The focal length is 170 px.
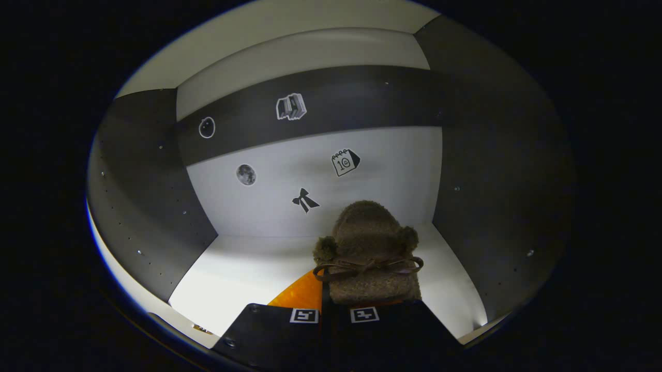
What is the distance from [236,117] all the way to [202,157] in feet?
0.39

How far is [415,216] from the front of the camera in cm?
29.4

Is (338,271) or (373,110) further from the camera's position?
(373,110)

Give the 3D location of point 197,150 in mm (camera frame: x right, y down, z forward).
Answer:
(-271, -91, 242)

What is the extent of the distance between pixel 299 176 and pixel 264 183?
0.07 metres

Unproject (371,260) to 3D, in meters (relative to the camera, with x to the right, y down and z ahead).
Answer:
(0.027, 0.056, 0.104)

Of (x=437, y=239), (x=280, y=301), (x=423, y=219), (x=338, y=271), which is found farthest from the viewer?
(x=423, y=219)

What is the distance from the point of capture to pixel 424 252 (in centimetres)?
22.8

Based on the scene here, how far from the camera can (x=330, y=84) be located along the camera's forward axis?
0.20 meters

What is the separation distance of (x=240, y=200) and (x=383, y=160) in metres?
0.28

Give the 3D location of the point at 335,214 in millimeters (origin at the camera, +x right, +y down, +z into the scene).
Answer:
(7, 49, 296)

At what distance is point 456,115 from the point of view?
157mm

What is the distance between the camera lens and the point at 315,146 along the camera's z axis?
0.808ft

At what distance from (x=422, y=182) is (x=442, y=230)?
109 millimetres

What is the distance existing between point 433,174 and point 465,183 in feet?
0.27

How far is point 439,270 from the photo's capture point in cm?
18.3

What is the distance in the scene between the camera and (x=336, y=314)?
63mm

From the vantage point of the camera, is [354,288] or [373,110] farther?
[373,110]

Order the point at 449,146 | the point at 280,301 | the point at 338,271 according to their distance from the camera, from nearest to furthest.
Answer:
the point at 280,301 → the point at 338,271 → the point at 449,146

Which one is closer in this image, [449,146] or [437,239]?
[449,146]

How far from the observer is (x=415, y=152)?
0.793ft

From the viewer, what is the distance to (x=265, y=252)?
282 millimetres

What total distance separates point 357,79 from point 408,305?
0.956 ft
